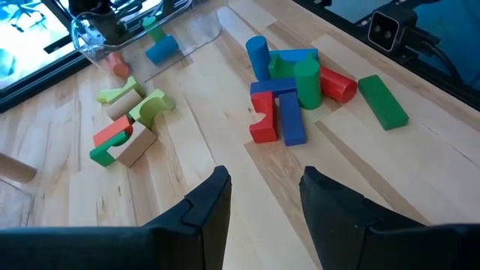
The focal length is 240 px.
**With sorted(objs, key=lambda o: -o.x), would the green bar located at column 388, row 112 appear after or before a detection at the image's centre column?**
before

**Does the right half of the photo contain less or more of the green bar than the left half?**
more

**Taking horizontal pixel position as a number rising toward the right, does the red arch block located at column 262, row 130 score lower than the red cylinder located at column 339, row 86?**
yes

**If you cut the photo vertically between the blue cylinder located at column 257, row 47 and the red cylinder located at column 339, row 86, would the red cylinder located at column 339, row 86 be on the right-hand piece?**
yes

